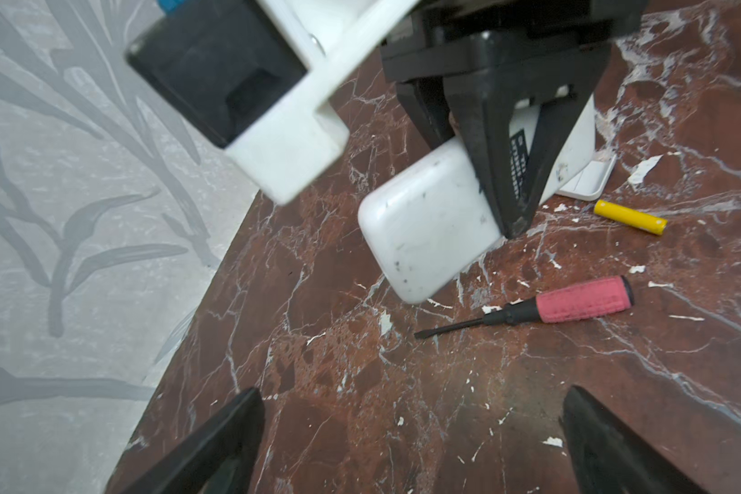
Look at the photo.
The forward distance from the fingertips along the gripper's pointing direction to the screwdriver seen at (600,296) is 9.0 centimeters.
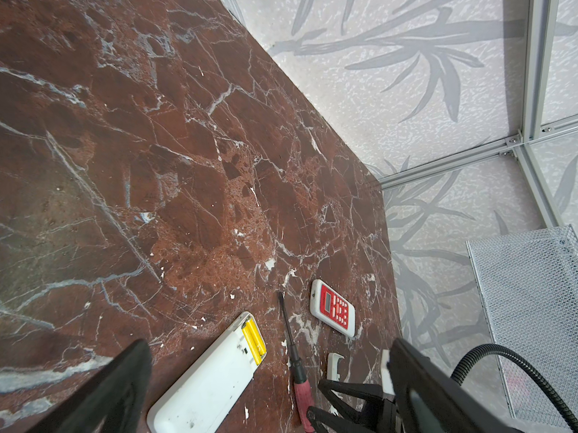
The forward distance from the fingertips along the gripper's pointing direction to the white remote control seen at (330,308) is 23.3 centimeters.
